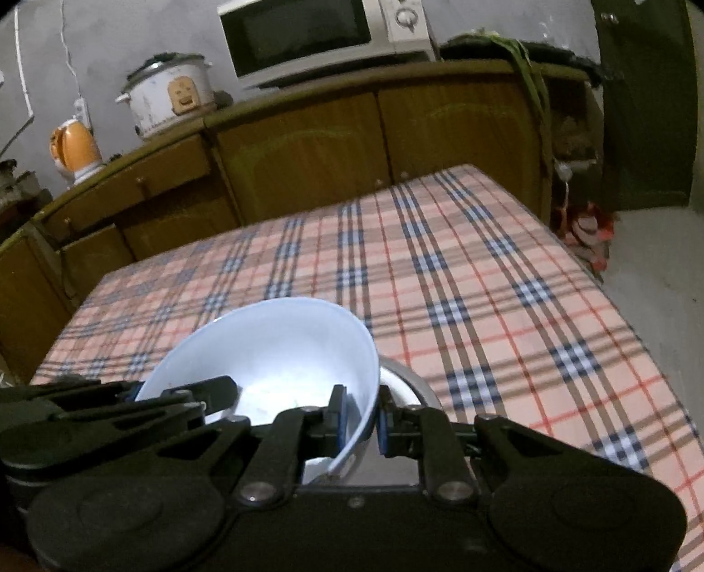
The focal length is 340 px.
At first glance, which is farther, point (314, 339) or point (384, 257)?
point (384, 257)

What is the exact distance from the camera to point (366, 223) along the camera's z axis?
0.553m

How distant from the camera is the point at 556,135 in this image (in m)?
0.770

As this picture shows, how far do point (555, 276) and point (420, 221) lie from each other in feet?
0.795

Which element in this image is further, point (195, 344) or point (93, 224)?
point (93, 224)

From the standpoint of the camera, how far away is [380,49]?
25.04 inches

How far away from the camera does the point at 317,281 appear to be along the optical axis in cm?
45.0

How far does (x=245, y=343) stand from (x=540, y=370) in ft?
0.789

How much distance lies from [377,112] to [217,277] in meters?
0.472

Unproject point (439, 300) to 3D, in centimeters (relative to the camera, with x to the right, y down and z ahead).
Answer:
(9.7, 1.6, 36.4)

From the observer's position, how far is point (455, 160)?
0.713 metres

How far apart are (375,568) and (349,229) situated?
0.526 m

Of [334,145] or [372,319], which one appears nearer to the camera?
[372,319]

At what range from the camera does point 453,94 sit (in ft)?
2.055

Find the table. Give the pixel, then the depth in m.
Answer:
(490, 284), 0.364 m

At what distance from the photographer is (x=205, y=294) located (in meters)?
0.489

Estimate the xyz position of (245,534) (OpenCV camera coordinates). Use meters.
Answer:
(-0.017, 0.039, 0.041)

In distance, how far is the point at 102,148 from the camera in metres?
1.112

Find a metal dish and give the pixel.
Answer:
(408, 384)
